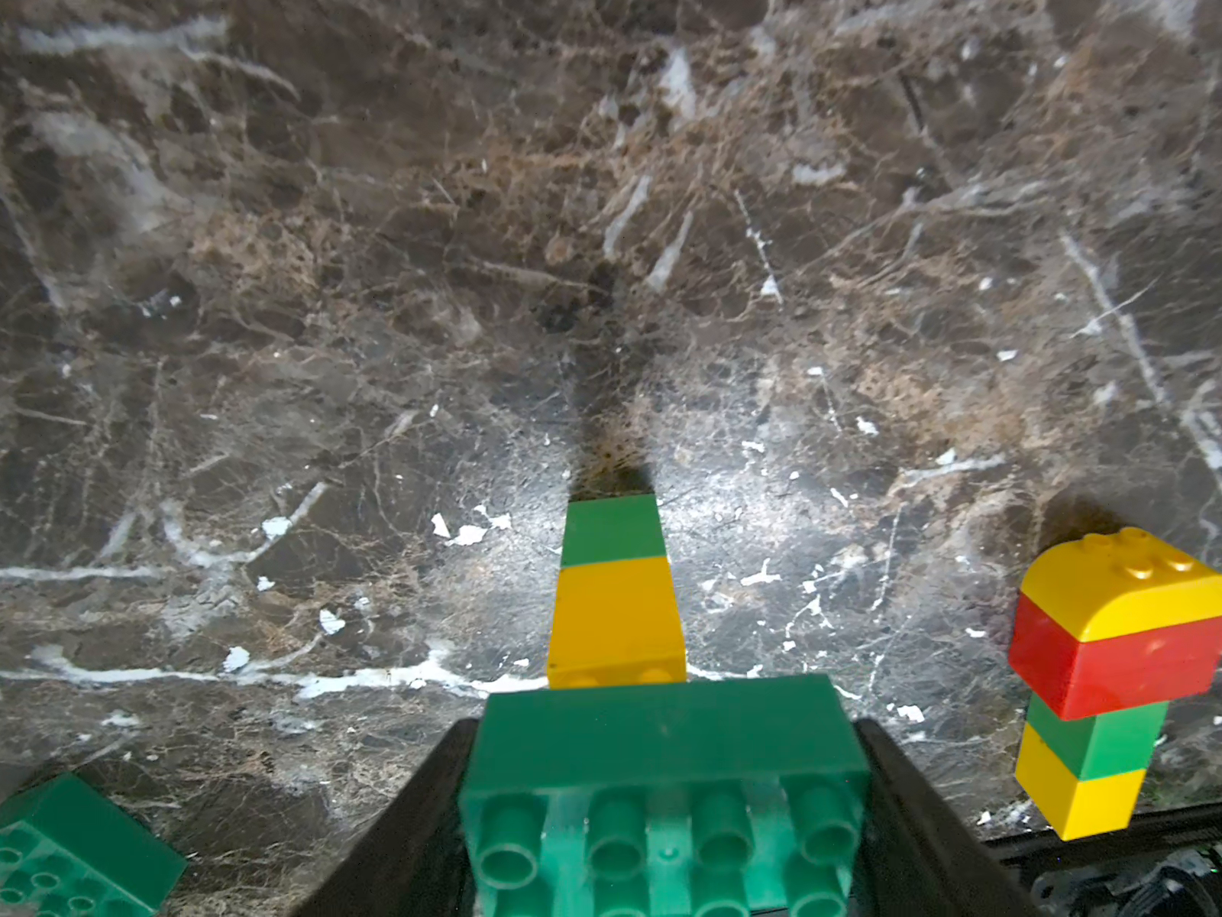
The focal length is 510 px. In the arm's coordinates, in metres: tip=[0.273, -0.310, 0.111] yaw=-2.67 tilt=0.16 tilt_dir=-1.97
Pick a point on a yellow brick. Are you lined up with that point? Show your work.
Yellow brick: at (619, 628)
Going straight down, the gripper lands at: (661, 749)
Gap right in the picture ≈ -0.007 m
Gap up in the picture ≈ 0.002 m
Picture right, in the arm's axes = (cos(yaw), sin(yaw)) = (cos(-2.67), sin(-2.67)) = (-0.891, -0.454)
Picture up, in the arm's axes = (-sin(yaw), cos(yaw)) = (0.454, -0.891)
Move = gap right × picture right + gap up × picture up = -0.007 × (-0.891, -0.454) + 0.002 × (0.454, -0.891) = (0.007, 0.001) m
New position = tip + move = (0.273, -0.310) + (0.007, 0.001) = (0.280, -0.309) m
Distance to move = √(0.007² + 0.001²) = 0.007 m
Lined up (within 0.02 m)? 0.007 < 0.02, so yes
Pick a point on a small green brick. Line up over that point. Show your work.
Small green brick: at (1103, 746)
Going straight down, the gripper lands at: (661, 749)
Gap right in the picture ≈ 0.197 m
Gap up in the picture ≈ -0.103 m
Picture right, in the arm's axes = (cos(yaw), sin(yaw)) = (cos(-2.67), sin(-2.67)) = (-0.891, -0.454)
Picture up, in the arm's axes = (-sin(yaw), cos(yaw)) = (0.454, -0.891)
Move = gap right × picture right + gap up × picture up = 0.197 × (-0.891, -0.454) + (-0.103) × (0.454, -0.891) = (-0.222, 0.002) m
New position = tip + move = (0.273, -0.310) + (-0.222, 0.002) = (0.051, -0.308) m
Distance to move = √((-0.222)² + 0.002²) = 0.222 m
Already lined up (within 0.02 m)? 0.222 ≥ 0.02, so no
